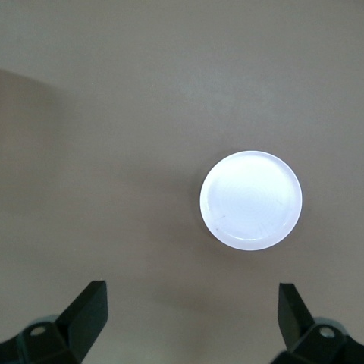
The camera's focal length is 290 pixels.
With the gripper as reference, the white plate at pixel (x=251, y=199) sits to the right.
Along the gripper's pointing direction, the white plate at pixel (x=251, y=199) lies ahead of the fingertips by 0.385m.
